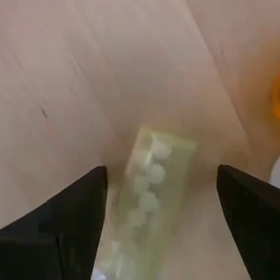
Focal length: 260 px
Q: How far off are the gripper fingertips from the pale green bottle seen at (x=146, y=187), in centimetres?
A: 0.9 cm
